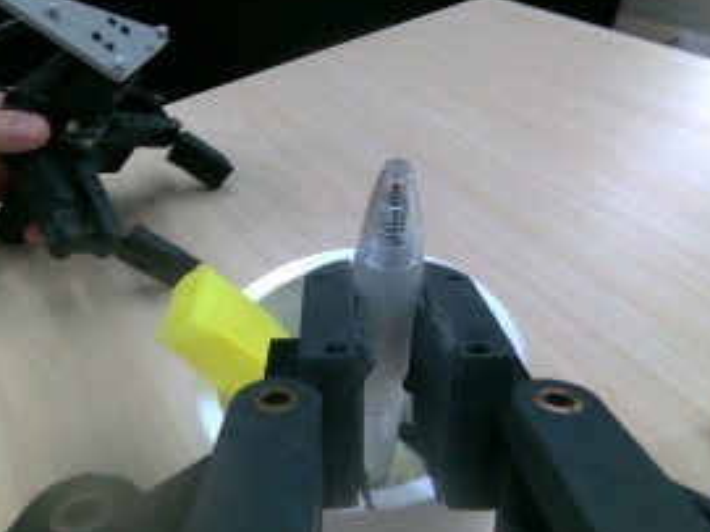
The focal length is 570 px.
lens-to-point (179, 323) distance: 13.4 cm
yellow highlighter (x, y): (213, 328)
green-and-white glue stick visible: No
